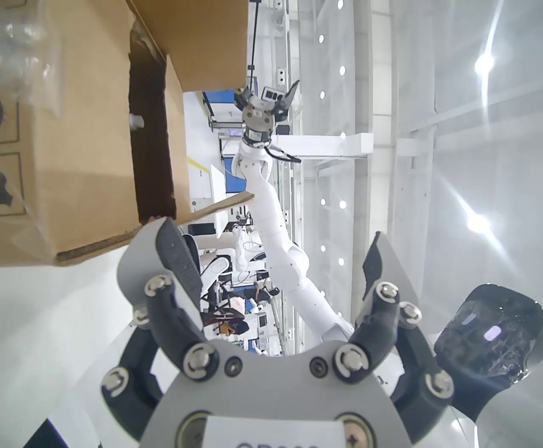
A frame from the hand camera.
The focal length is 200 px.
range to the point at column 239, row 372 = 0.056 meters
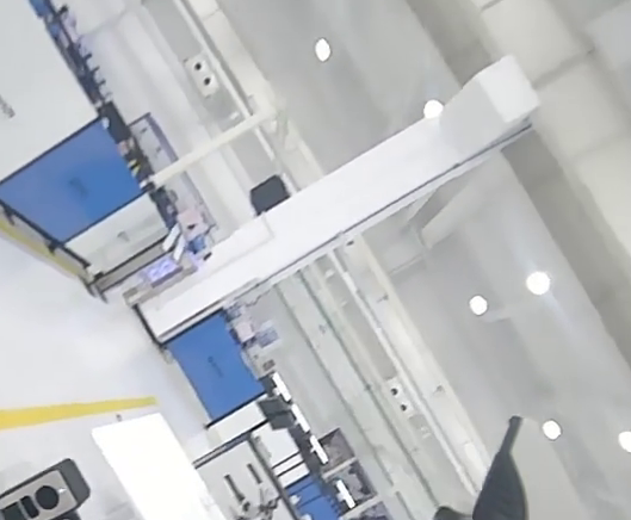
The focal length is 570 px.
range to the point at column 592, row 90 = 4.862 meters
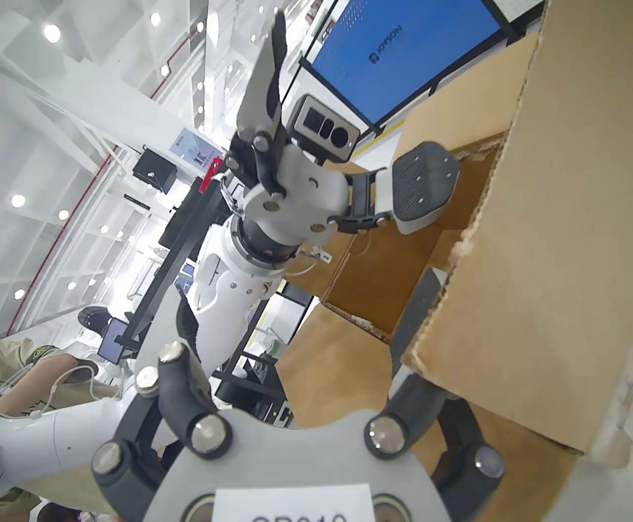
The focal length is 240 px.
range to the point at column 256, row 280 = 0.244 meters
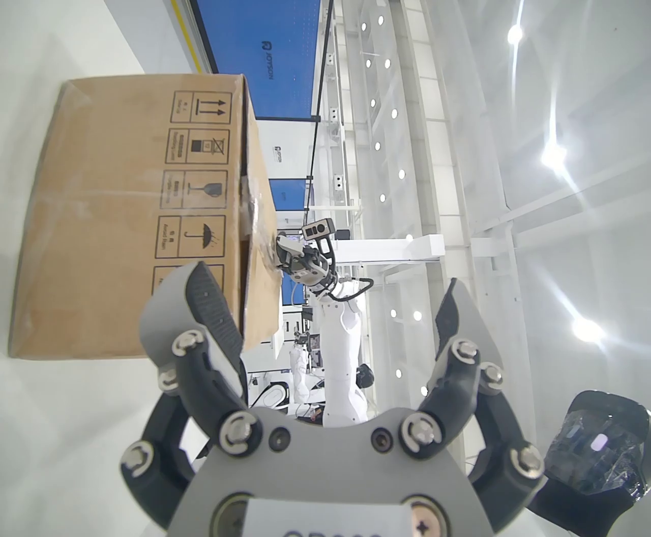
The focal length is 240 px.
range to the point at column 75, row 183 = 0.171 meters
